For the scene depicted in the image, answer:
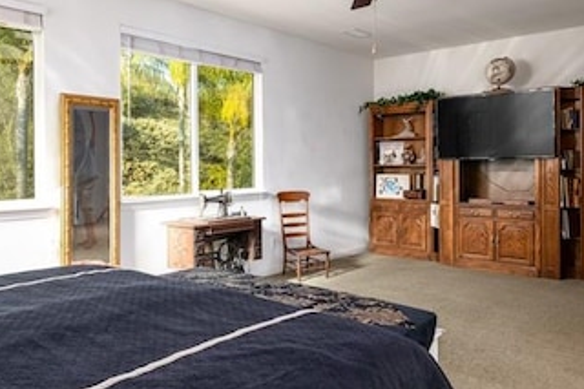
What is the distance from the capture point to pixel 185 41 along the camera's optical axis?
15.5 feet

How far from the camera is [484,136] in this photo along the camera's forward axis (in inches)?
241

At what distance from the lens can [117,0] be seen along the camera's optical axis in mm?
4126

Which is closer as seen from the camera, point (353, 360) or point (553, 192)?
point (353, 360)

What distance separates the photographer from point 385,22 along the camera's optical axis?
215 inches

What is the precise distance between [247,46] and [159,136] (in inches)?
54.6

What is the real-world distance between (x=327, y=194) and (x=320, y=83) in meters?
1.35

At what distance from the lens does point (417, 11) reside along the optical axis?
16.7ft

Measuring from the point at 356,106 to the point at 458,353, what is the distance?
4.13 metres

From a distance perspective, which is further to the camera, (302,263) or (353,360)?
(302,263)

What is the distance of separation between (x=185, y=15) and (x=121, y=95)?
3.33 feet

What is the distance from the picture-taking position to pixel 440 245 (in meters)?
6.46

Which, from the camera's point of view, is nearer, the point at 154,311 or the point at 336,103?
the point at 154,311

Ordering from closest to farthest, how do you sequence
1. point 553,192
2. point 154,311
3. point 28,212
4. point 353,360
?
1. point 353,360
2. point 154,311
3. point 28,212
4. point 553,192

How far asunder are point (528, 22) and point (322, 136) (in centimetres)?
249

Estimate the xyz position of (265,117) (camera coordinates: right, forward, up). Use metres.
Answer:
(-0.30, 5.65, 0.83)

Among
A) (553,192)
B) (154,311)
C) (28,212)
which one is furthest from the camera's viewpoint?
(553,192)

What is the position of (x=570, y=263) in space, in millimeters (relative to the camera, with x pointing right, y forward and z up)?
(2903, 5904, -713)

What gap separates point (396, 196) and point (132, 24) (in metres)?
4.04

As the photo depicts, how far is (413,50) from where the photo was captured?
6845 millimetres

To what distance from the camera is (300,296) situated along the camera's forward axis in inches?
94.3

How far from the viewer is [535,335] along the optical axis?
3888 mm

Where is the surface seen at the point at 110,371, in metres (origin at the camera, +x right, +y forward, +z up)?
(-0.45, 1.32, -0.44)
